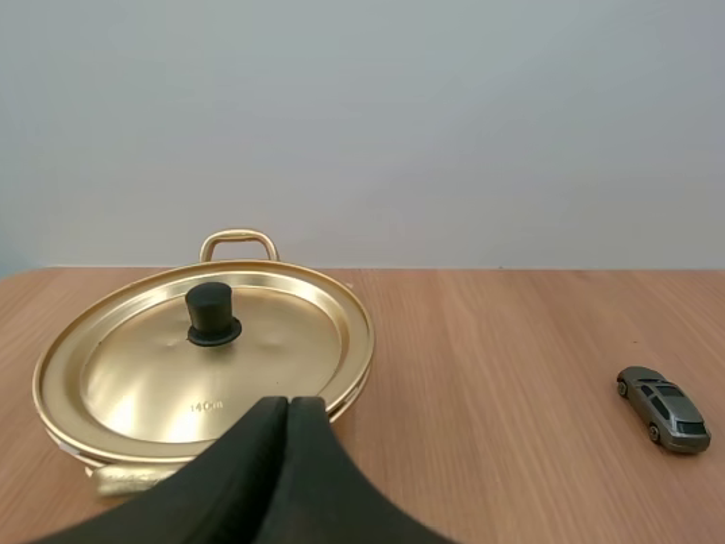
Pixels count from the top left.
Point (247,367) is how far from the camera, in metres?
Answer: about 0.250 m
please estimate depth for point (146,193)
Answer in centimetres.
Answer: about 47.1 cm
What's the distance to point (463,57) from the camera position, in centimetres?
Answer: about 41.5 cm
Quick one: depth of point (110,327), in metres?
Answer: about 0.290 m
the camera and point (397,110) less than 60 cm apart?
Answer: yes
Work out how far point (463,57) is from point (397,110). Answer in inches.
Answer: about 2.5 in
